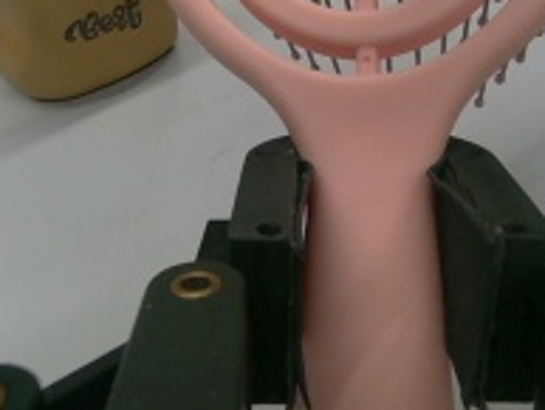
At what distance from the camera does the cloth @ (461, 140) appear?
I can't see the cloth here.
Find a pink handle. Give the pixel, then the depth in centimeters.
(368, 238), 8.1cm
